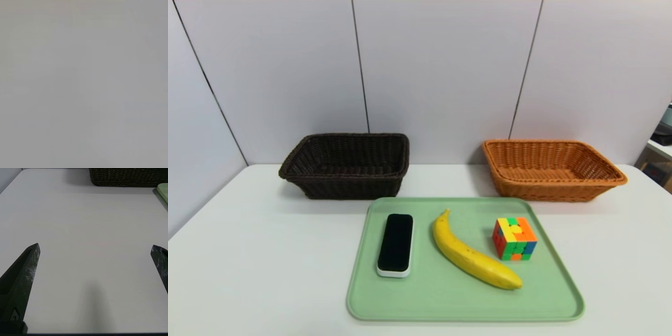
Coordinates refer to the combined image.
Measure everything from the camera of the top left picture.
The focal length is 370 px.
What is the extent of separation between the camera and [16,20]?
335mm

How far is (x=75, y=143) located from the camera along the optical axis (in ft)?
0.765

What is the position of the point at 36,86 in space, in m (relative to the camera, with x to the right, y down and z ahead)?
(-0.035, 0.002, 0.269)

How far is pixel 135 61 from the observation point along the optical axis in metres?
0.300

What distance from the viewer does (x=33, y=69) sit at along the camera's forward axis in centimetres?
28.4

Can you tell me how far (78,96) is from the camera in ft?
0.870

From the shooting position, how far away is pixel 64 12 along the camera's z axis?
13.76 inches

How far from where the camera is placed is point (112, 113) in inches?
10.04

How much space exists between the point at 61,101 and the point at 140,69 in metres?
0.071

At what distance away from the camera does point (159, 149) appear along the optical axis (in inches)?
9.27

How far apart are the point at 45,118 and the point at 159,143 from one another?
0.238 feet

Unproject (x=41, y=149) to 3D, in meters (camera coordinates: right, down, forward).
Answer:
(-0.026, 0.040, 0.227)

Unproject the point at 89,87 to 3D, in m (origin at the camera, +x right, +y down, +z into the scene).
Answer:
(0.003, 0.003, 0.273)

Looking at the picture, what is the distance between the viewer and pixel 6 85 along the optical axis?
268 millimetres
